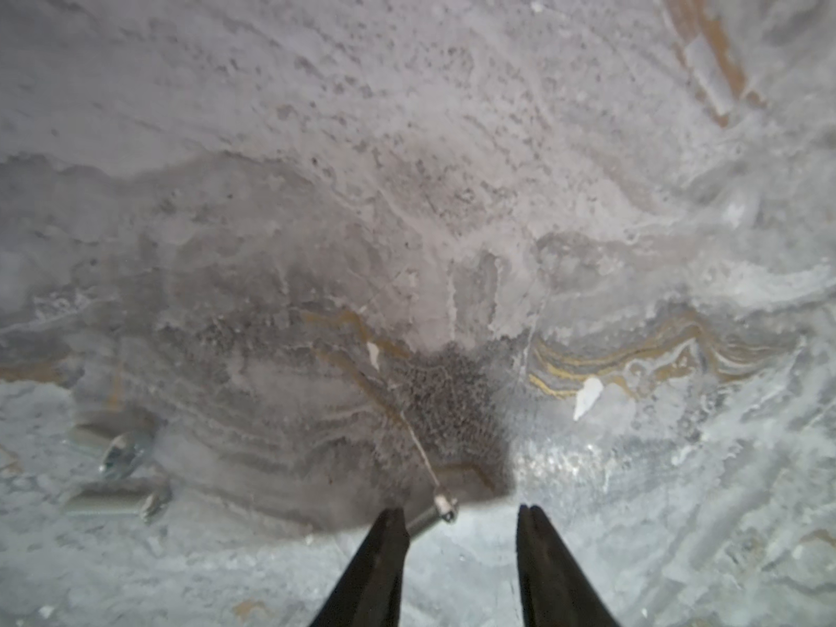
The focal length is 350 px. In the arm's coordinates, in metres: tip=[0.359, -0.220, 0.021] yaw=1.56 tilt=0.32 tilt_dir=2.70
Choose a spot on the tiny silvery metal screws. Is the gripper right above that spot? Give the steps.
Tiny silvery metal screws: at (448, 512)
Spot straight below the gripper: (457, 501)
Gap right in the image ~ -0.003 m
Gap up in the image ~ -0.003 m
Image right, in the arm's axes = (cos(yaw), sin(yaw)) = (cos(1.56), sin(1.56)) = (0.011, 1.000)
Image up, in the arm's axes = (-sin(yaw), cos(yaw)) = (-1.000, 0.011)
Move = gap right * image right + gap up * image up = -0.003 * (0.011, 1.000) + (-0.003) * (-1.000, 0.011) = (0.003, -0.003) m
New position = tip + move = (0.359, -0.220) + (0.003, -0.003) = (0.362, -0.223) m
Distance to move = sqrt(0.003**2 + (-0.003)**2) = 0.004 m
Lined up (within 0.02 m)? 0.004 < 0.02, so yes
